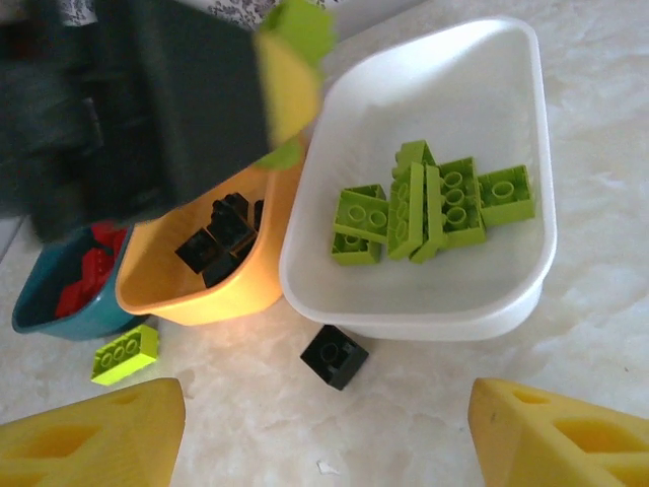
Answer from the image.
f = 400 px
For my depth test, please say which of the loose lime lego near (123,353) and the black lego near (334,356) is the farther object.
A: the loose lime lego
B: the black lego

A

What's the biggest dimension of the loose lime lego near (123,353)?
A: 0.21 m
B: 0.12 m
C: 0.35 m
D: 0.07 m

D

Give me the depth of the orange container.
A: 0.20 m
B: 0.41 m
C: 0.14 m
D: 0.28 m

D

